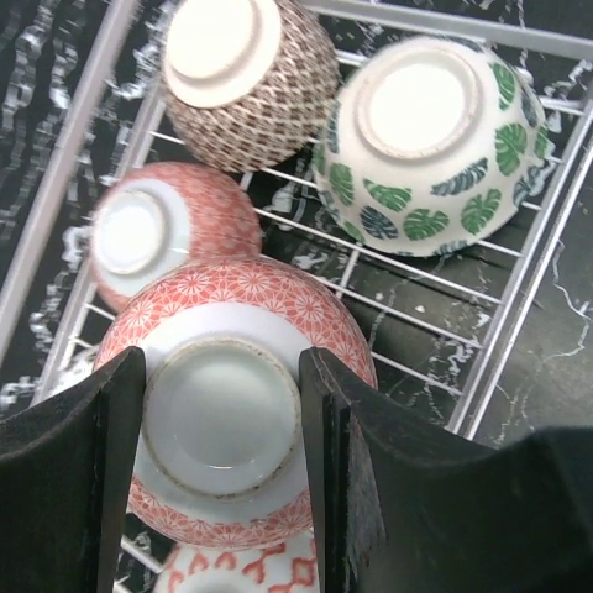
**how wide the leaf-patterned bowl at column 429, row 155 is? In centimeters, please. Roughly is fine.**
Something like 11 centimeters.

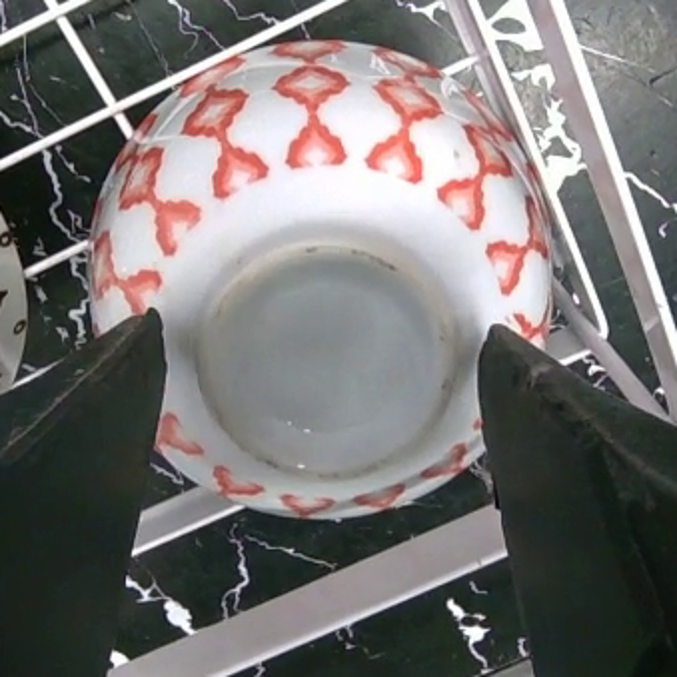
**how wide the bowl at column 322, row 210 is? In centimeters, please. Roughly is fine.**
Something like 10 centimeters.

